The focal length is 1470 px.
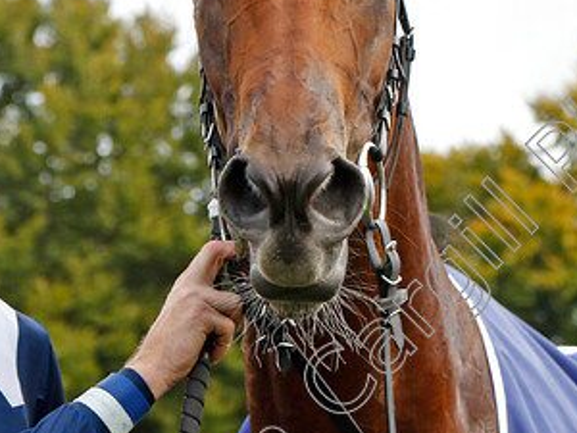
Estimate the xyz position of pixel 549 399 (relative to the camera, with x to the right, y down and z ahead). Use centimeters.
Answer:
(70, 49, 392)

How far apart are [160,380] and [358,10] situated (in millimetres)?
812

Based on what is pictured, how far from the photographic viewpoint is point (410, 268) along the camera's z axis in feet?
10.3

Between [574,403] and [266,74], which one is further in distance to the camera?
[574,403]

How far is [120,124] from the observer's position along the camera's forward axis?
20.9m

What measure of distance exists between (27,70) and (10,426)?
1934cm

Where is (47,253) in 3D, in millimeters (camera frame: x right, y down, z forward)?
(-3227, 486, 19799)

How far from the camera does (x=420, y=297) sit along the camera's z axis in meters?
3.16

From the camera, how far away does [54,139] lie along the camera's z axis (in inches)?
809

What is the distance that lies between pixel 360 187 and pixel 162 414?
1586 cm

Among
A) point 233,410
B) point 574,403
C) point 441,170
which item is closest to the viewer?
point 574,403

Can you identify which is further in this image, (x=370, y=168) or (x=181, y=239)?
(x=181, y=239)

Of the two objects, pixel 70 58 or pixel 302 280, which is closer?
pixel 302 280

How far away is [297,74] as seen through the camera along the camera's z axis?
2.62m

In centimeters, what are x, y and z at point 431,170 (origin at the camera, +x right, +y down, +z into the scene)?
(209, -67, 2131)

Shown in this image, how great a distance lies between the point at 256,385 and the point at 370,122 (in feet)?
2.10

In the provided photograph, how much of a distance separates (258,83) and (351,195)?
0.27 m

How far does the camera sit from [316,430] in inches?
120

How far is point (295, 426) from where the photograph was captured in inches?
121

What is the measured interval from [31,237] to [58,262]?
58 cm

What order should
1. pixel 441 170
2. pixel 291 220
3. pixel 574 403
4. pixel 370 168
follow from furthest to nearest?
pixel 441 170
pixel 574 403
pixel 370 168
pixel 291 220

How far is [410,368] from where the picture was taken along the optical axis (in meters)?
3.11

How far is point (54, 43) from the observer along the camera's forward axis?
2262 cm
